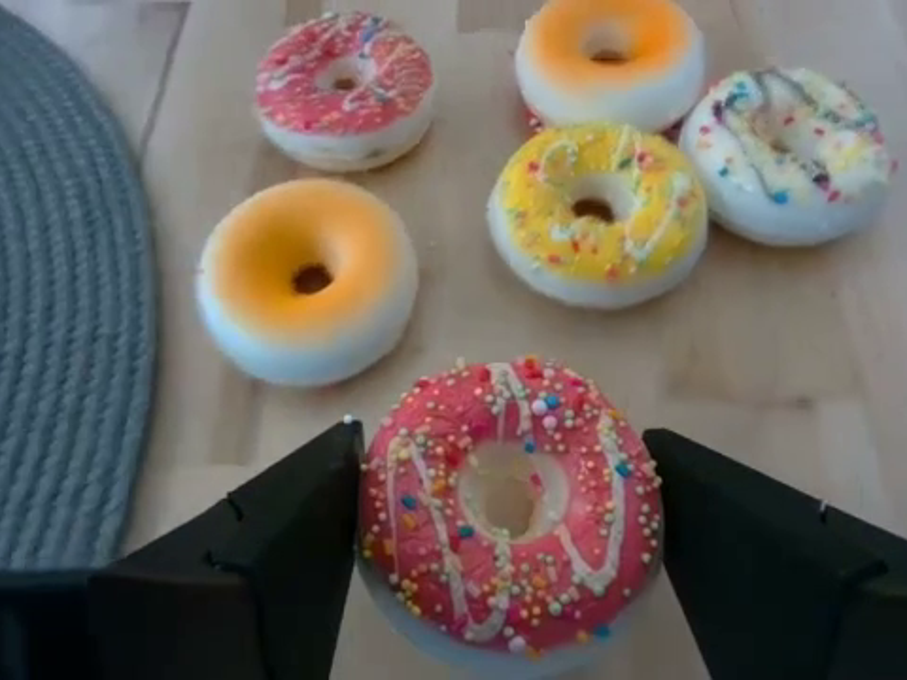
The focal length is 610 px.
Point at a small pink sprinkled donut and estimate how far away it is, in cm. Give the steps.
Pixel: (346, 68)
Edge pixels: (256, 91), (433, 91)
Size in pixels = 433 - 256 = 177 px
Actual size ≈ 4.5 cm
Depth = focal length * actual size / size in pixels = 610 * 4.5 / 177 = 15.5 cm
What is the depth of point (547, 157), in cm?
14.0
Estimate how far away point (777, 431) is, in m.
0.13
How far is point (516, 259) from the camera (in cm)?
13.4
